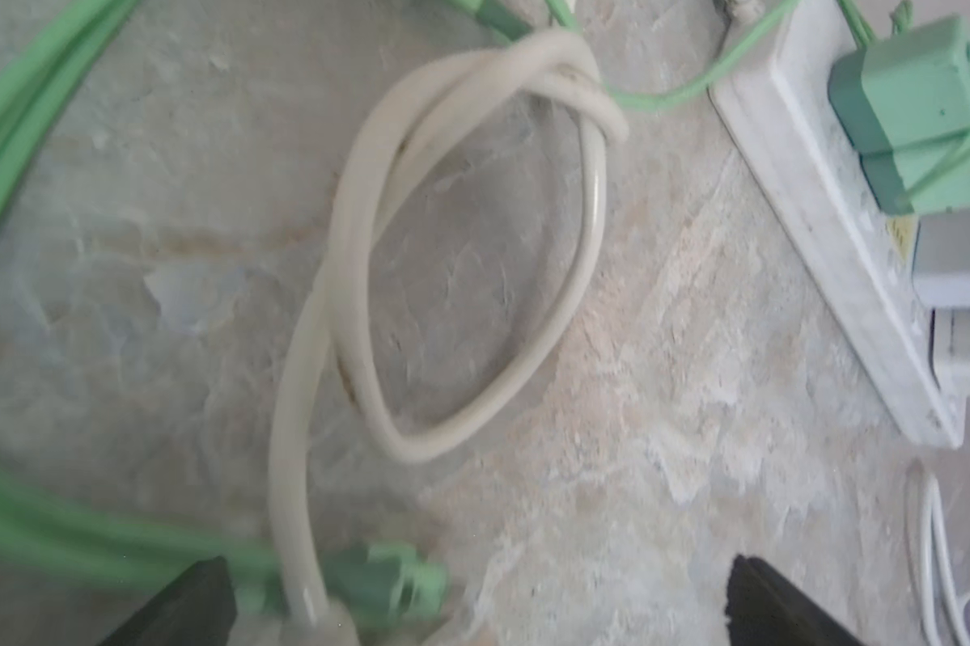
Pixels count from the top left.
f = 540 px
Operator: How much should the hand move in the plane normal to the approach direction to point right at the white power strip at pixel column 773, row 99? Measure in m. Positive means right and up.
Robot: +0.123, +0.049
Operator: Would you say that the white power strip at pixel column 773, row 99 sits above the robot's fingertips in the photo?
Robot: yes
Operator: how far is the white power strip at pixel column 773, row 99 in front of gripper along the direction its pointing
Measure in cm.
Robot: 16.6
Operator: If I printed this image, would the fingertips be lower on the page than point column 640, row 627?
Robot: no
